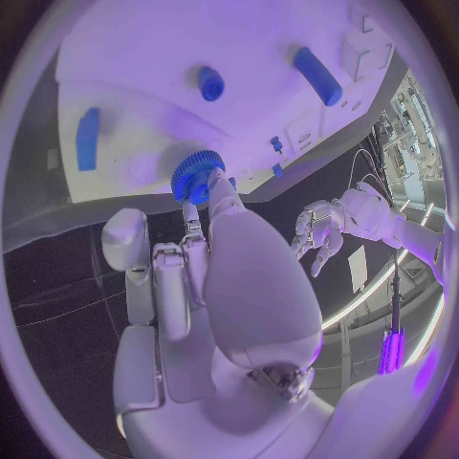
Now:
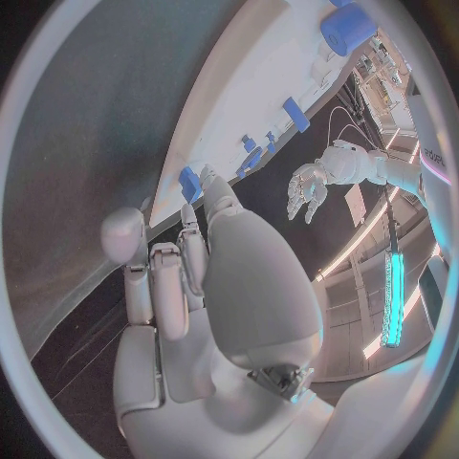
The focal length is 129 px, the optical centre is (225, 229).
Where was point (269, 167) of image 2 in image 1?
[274, 205]
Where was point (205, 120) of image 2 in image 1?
moved
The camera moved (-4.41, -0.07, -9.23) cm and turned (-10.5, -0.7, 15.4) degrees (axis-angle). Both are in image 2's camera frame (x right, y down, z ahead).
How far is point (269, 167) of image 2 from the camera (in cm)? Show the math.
Same point in image 1: (274, 205)
Lens distortion: too large to triangulate
Estimated depth ~ 95.8 cm
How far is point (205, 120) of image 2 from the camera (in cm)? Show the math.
Same point in image 1: it moved, so can't triangulate
Estimated depth ~ 6.8 cm
